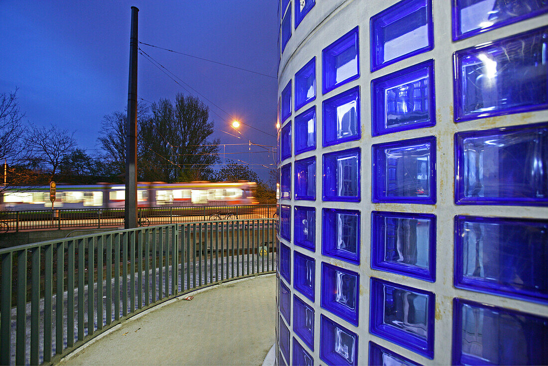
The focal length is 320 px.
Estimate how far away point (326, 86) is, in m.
0.971
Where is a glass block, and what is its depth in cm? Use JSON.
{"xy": [403, 316], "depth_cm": 82.8}
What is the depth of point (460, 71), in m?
0.750
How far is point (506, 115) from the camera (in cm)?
71.1
